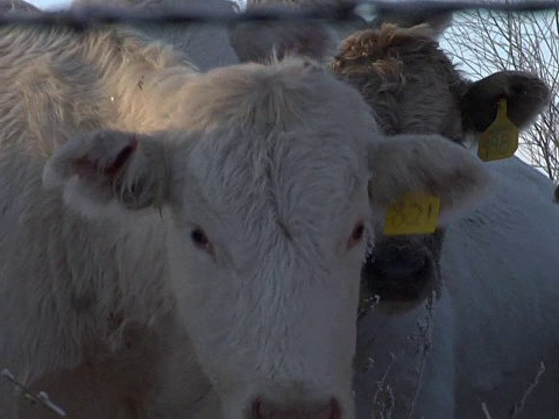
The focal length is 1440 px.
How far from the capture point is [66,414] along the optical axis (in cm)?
471

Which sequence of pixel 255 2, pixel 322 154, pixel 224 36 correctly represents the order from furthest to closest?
pixel 255 2
pixel 224 36
pixel 322 154

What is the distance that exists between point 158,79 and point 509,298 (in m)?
2.54

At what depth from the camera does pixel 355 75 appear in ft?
19.4

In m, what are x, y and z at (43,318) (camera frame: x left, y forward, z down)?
(0.76, 4.67, 0.35)

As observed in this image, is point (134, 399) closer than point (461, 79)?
Yes

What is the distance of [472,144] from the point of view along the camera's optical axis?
623cm

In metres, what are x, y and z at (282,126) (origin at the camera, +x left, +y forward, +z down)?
(-0.01, 4.25, -0.25)

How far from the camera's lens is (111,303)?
473 cm

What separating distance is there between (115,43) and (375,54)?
1426 mm

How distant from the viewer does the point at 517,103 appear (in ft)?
20.1

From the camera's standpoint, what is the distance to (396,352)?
564cm

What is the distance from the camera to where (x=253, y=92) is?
4345 millimetres

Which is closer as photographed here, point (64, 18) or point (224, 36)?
point (64, 18)

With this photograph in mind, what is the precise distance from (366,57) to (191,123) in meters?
1.83

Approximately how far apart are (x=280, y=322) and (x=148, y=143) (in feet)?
2.41

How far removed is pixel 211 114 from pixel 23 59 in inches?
39.9

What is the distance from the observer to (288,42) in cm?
652

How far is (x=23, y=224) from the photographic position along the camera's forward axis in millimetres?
4715

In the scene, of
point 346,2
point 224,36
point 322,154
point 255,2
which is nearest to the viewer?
point 346,2

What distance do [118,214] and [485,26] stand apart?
335 inches

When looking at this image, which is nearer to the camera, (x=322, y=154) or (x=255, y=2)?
(x=322, y=154)

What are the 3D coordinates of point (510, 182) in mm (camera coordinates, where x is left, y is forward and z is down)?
(-1220, 7614, -144)
